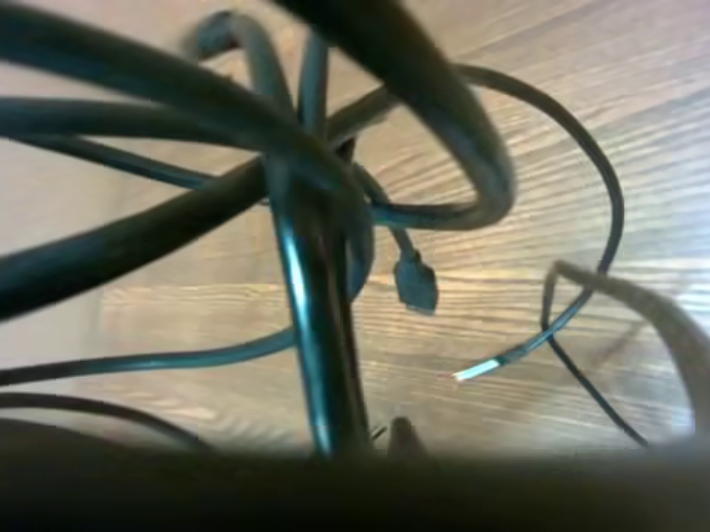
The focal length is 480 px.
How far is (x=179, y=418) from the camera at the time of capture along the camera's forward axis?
65.6cm

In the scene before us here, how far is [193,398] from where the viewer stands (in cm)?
64.5

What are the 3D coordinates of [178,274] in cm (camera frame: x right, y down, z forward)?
(-26.7, 1.2, 74.5)

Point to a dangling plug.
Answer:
[414,281]

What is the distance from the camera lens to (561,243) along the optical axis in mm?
347

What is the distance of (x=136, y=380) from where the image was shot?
0.765 metres

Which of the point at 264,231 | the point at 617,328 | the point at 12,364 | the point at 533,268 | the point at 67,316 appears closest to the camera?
the point at 617,328

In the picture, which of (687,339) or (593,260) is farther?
(593,260)

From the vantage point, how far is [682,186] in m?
0.298

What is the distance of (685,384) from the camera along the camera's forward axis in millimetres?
275

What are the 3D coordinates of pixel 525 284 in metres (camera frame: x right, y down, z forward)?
(0.131, 0.014, 0.359)

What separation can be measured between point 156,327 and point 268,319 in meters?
0.281

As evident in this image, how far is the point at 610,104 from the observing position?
342 mm

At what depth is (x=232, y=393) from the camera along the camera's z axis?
0.585m

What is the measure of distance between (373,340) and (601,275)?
0.688 feet

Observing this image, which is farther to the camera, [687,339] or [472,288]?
[472,288]

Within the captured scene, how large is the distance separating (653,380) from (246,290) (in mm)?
458

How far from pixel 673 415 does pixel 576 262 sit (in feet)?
0.378
